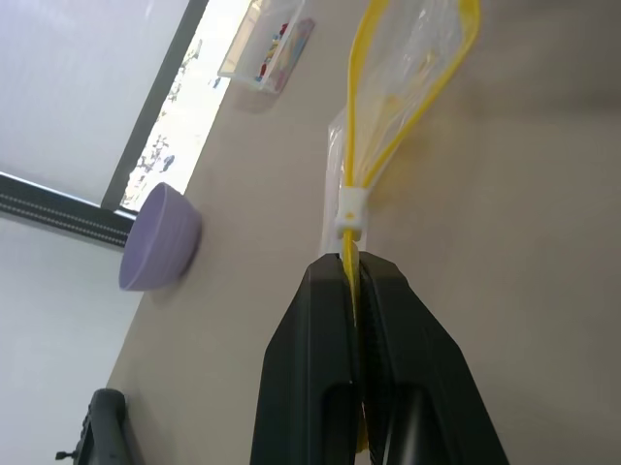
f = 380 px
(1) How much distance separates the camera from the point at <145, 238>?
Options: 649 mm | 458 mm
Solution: 458 mm
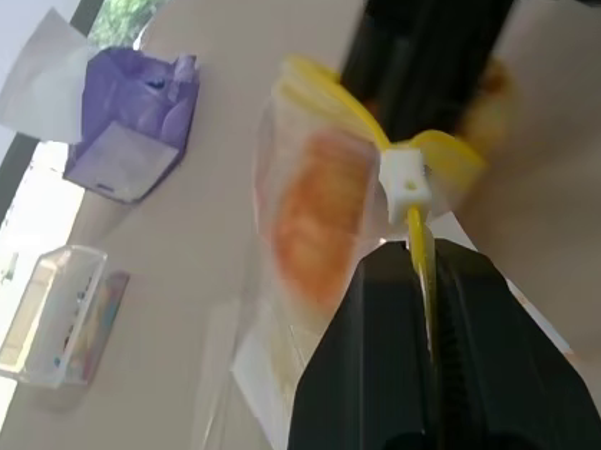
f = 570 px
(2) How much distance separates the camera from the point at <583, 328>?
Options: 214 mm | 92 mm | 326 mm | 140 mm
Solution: 140 mm
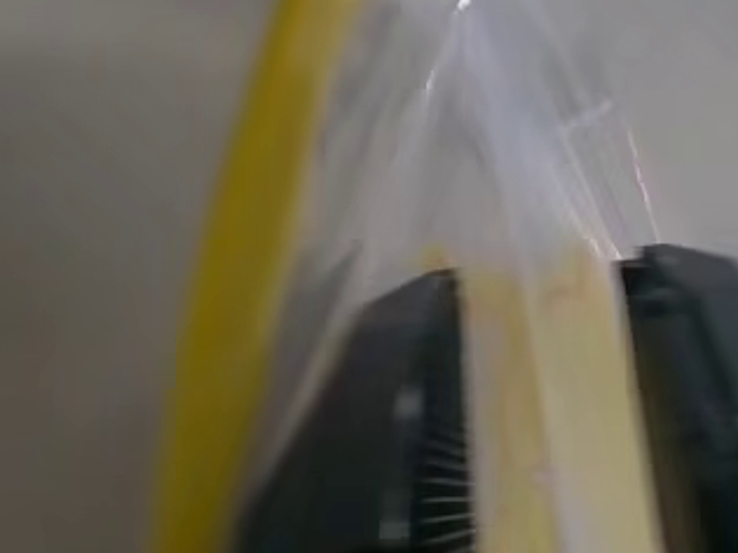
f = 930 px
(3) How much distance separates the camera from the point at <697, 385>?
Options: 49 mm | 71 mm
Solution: 71 mm
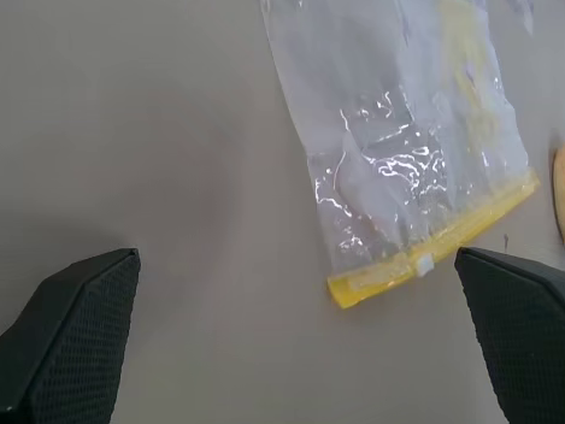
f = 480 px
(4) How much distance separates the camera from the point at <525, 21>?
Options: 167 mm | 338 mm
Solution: 338 mm
